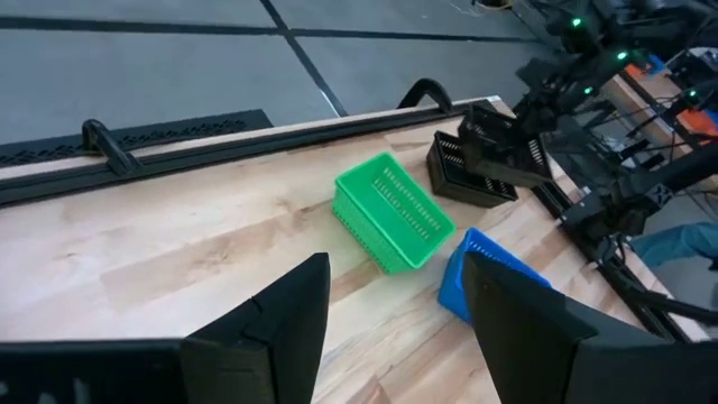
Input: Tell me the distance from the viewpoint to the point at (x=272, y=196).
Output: 48 centimetres
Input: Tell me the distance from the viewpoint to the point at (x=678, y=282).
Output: 242 centimetres
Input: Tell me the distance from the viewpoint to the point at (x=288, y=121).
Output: 177 centimetres
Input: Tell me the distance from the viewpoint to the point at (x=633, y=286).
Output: 72 centimetres
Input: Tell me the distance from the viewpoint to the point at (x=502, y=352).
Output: 8 centimetres
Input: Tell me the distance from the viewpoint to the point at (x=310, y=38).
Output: 225 centimetres
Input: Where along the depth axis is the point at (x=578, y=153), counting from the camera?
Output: 283 centimetres
